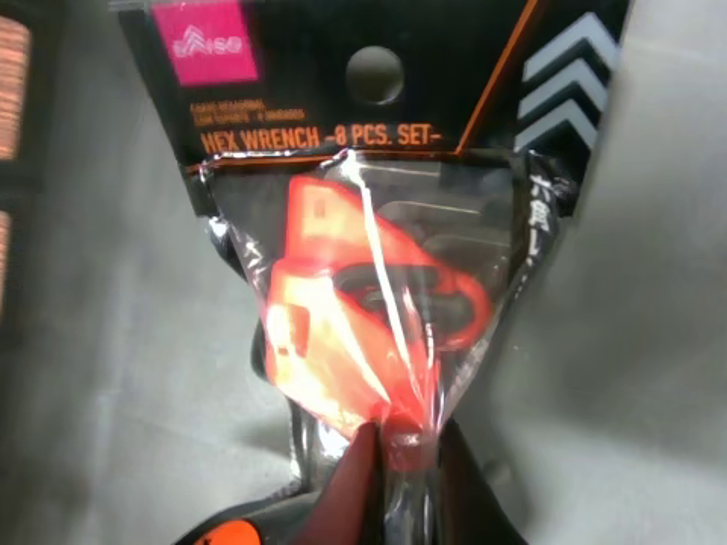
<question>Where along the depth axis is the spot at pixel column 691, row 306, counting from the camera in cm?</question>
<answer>10</answer>
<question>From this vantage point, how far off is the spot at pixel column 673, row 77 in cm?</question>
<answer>9</answer>
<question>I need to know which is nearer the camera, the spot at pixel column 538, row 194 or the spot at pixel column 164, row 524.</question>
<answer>spot at pixel column 538, row 194</answer>
